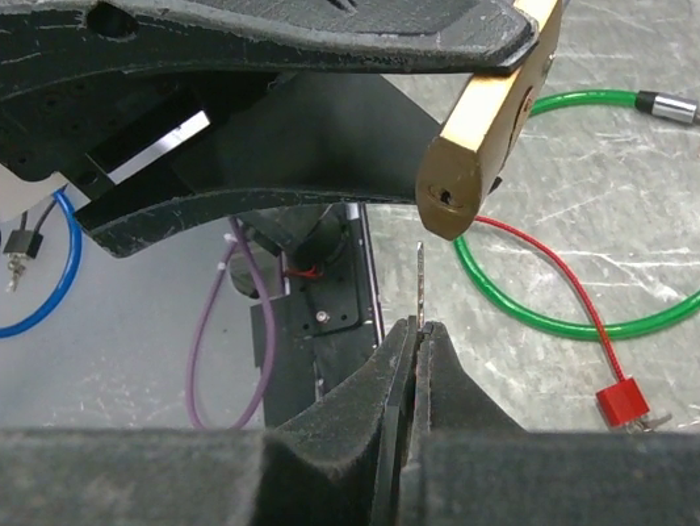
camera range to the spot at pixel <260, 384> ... 55.4 centimetres
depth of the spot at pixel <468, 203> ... 13.4 centimetres
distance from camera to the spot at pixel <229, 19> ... 11.6 centimetres
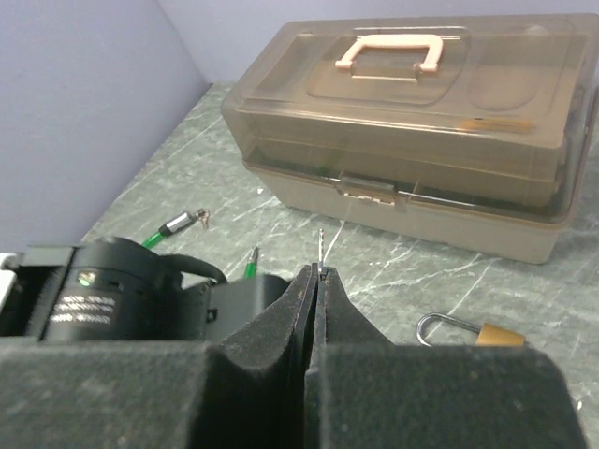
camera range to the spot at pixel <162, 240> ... 73.6 centimetres
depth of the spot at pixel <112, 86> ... 84.5 centimetres
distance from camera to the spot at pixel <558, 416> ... 2.9 centimetres
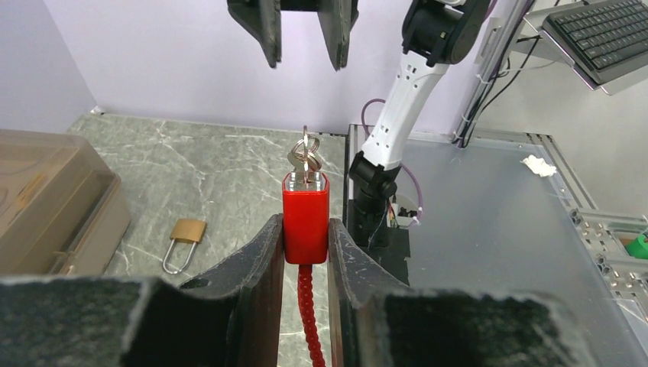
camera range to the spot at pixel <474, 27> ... 43.7 centimetres
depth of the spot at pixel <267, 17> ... 13.0 centimetres
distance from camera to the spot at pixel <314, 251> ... 9.9 centimetres
